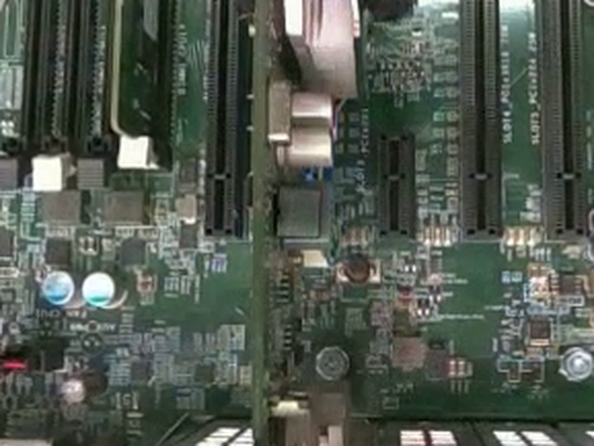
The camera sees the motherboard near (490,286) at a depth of 19.1 centimetres.
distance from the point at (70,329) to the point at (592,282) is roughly 12.7 centimetres
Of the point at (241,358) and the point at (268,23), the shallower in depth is the point at (268,23).
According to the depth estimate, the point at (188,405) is 19.8 centimetres from the camera.
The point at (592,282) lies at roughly 18.7 centimetres from the camera.
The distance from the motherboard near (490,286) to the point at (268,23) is 9.6 centimetres.
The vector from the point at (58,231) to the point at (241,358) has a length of 5.6 centimetres.
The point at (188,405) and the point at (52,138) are 7.1 centimetres apart.
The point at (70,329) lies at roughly 20.3 centimetres from the camera.
